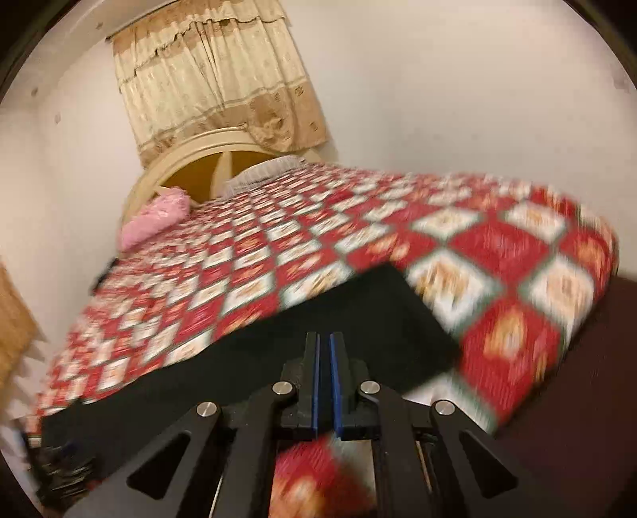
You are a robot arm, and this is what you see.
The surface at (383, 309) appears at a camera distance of 7 in.
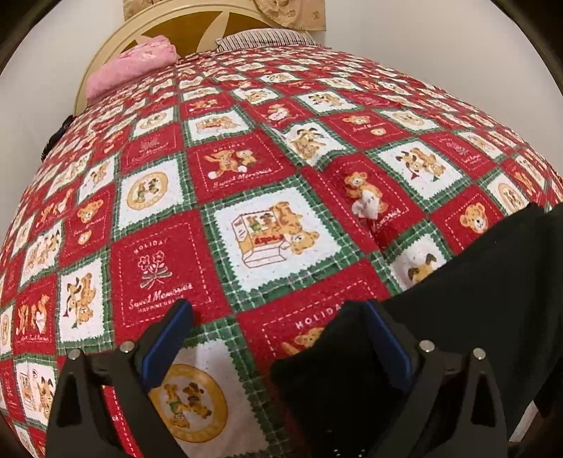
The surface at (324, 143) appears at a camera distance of 8 in.
